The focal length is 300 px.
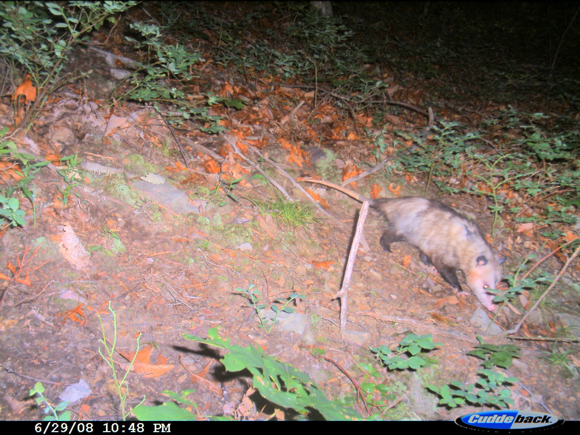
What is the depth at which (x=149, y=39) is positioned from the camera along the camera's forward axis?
2.50 m

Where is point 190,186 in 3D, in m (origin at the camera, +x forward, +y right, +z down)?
(2.83, -0.94, -0.30)

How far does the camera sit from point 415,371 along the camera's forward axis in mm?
2133

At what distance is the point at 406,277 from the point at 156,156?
2.81 meters

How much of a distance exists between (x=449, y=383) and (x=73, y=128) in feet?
11.9

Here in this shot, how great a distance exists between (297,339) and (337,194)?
1895 mm

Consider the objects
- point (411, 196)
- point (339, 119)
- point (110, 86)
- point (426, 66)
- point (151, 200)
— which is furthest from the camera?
point (426, 66)

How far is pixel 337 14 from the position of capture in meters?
6.73

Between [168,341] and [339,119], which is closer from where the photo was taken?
[168,341]

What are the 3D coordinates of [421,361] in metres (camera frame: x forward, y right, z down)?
(1.76, 0.77, 0.85)

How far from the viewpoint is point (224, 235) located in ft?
8.64

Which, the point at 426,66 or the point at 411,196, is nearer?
the point at 411,196

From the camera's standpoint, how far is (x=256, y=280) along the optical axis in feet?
7.96

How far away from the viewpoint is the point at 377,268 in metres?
3.11

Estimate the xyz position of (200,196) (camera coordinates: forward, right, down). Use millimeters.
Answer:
(2785, -834, -198)

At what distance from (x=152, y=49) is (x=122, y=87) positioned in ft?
3.15

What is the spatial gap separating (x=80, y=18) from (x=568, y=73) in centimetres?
883

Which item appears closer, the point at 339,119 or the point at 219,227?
the point at 219,227

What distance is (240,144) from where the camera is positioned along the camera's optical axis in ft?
11.1

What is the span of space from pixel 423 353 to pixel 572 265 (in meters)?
2.49

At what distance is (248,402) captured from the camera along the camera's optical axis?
1724mm

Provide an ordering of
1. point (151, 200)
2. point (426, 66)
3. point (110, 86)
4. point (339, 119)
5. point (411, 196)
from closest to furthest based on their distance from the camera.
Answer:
point (151, 200)
point (110, 86)
point (411, 196)
point (339, 119)
point (426, 66)

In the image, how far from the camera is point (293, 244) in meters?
2.84
